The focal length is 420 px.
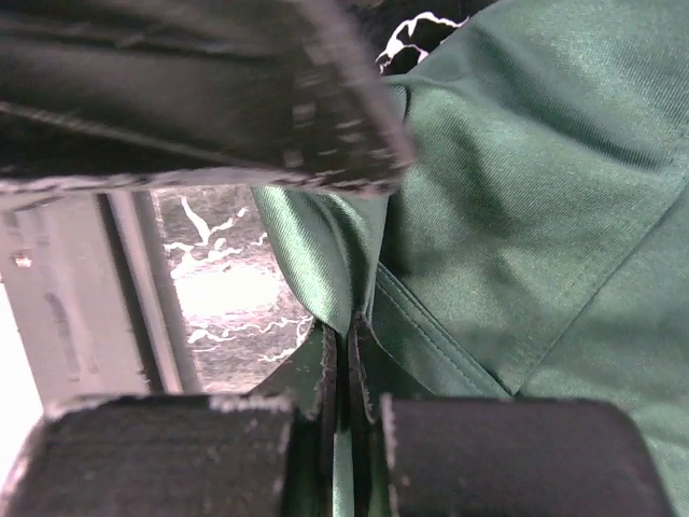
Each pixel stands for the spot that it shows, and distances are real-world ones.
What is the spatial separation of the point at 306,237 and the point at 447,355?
0.066 meters

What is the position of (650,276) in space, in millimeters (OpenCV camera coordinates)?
(87, 4, 120)

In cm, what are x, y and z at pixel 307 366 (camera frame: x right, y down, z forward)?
(-0.9, 2.2, 9.1)

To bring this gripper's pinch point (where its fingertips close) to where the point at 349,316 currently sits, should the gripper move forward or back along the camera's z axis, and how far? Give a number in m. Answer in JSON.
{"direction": "back", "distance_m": 0.018}

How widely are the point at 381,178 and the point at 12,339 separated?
328mm

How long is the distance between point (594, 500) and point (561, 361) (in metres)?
0.121

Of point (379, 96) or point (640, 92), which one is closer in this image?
point (379, 96)

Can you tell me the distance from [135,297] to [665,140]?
0.795 feet

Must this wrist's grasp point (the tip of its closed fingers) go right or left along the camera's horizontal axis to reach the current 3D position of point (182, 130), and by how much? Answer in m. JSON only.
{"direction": "left", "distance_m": 0.024}

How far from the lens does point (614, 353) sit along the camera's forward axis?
0.424 ft

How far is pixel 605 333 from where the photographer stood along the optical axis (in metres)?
0.128

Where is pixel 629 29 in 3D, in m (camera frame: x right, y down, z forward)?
(0.073, -0.060, 0.108)

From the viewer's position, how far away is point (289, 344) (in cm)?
18.8

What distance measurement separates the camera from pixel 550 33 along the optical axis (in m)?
0.115

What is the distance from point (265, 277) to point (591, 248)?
126 millimetres

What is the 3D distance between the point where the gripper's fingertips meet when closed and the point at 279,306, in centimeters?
4.7

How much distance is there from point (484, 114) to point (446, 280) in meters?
0.055

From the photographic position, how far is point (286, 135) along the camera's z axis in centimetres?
6.7

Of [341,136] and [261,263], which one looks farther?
[261,263]

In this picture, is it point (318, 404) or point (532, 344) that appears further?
point (532, 344)

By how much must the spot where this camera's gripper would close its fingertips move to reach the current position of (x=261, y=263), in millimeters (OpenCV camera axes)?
(-37, -19, 36)

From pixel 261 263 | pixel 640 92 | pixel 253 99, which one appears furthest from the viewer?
pixel 261 263

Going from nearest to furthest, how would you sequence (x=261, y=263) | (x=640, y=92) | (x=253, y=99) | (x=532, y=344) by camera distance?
(x=253, y=99)
(x=640, y=92)
(x=532, y=344)
(x=261, y=263)

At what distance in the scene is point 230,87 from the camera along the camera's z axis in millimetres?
59

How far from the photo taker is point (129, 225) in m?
0.221

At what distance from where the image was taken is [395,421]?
0.032 m

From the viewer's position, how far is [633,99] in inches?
4.30
